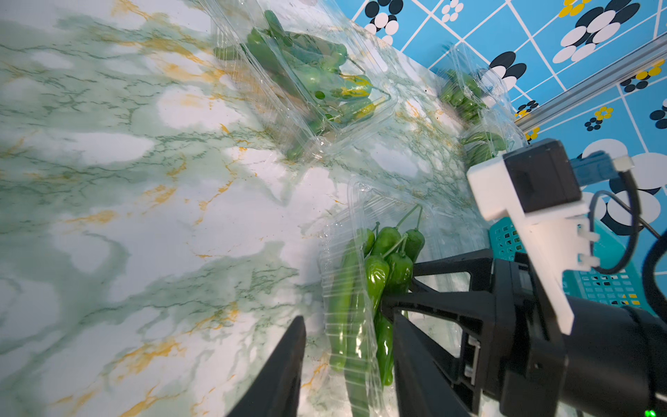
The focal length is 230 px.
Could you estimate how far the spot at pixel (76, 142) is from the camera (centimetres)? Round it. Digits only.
15
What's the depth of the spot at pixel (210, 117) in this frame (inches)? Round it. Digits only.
8
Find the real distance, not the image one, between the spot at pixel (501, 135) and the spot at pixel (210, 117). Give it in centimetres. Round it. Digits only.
46
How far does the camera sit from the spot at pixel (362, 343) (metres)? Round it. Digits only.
0.16
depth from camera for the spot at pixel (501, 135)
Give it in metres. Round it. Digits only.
0.43
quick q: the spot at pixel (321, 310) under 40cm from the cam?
Yes.
